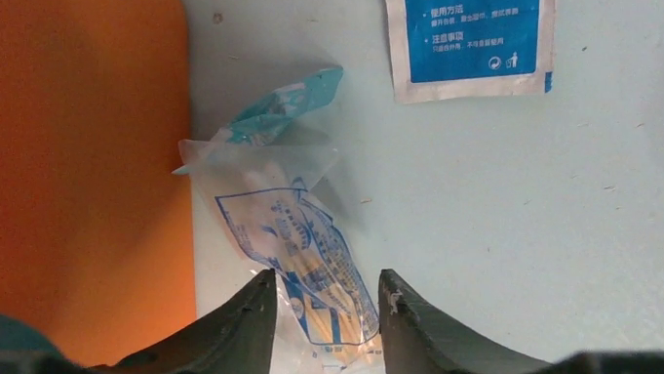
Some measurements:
[request] Which way do you tap the torn teal wrapper, left or right in this view, to open the gap between it and the blue sachet at column 471, row 41?
[reply] Left.
[request] The blue sachet at column 471, row 41 never gets reached by a sideways scan starting at the image centre if the scan goes which way, left or right?
[reply] Left.
